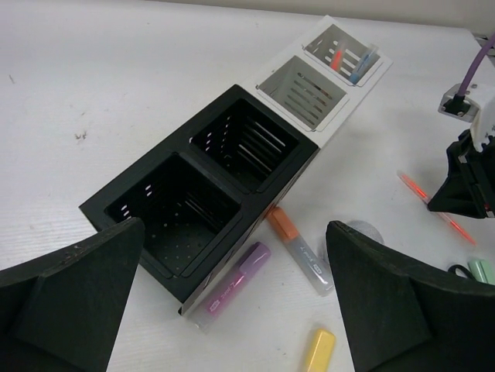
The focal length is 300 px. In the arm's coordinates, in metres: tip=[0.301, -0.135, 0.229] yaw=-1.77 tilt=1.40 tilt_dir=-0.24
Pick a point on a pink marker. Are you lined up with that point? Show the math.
Pink marker: pixel (244, 269)
Going straight down, the gripper lands at: (212, 268)
Offset right in the image: about 0.048 m
Offset up in the image: about 0.031 m
Image right, in the arm's axes = (cos(yaw), sin(yaw)) = (cos(-1.77), sin(-1.77)) = (-0.198, -0.980)
Image up, in the arm's axes = (-sin(yaw), cos(yaw)) = (0.980, -0.198)
Move = offset right * image right + offset up * image up = 0.048 * (-0.198, -0.980) + 0.031 * (0.980, -0.198) = (0.021, -0.053) m
Goal = tip + move = (0.301, -0.135) + (0.021, -0.053) = (0.322, -0.188) m
Distance to move = sqrt(0.021^2 + (-0.053)^2) = 0.057 m
Lined up (within 0.02 m)? 0.057 >= 0.02, so no
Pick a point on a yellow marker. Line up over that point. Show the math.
Yellow marker: pixel (319, 356)
Going straight down, the gripper lands at: (212, 268)
Offset right in the image: about 0.130 m
Offset up in the image: about -0.054 m
Image right, in the arm's axes = (cos(yaw), sin(yaw)) = (cos(-1.77), sin(-1.77)) = (-0.198, -0.980)
Image up, in the arm's axes = (-sin(yaw), cos(yaw)) = (0.980, -0.198)
Move = offset right * image right + offset up * image up = 0.130 * (-0.198, -0.980) + (-0.054) * (0.980, -0.198) = (-0.079, -0.117) m
Goal = tip + move = (0.301, -0.135) + (-0.079, -0.117) = (0.222, -0.252) m
Distance to move = sqrt((-0.079)^2 + (-0.117)^2) = 0.141 m
Lined up before moving (within 0.02 m)? 0.141 >= 0.02, so no
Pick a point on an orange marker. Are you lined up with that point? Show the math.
Orange marker: pixel (406, 180)
Going straight down, the gripper lands at: (212, 268)
Offset right in the image: about 0.301 m
Offset up in the image: about 0.184 m
Image right, in the arm's axes = (cos(yaw), sin(yaw)) = (cos(-1.77), sin(-1.77)) = (-0.198, -0.980)
Image up, in the arm's axes = (-sin(yaw), cos(yaw)) = (0.980, -0.198)
Move = offset right * image right + offset up * image up = 0.301 * (-0.198, -0.980) + 0.184 * (0.980, -0.198) = (0.121, -0.331) m
Goal = tip + move = (0.301, -0.135) + (0.121, -0.331) = (0.422, -0.466) m
Distance to move = sqrt(0.121^2 + (-0.331)^2) = 0.352 m
Lined up (within 0.02 m)? 0.352 >= 0.02, so no
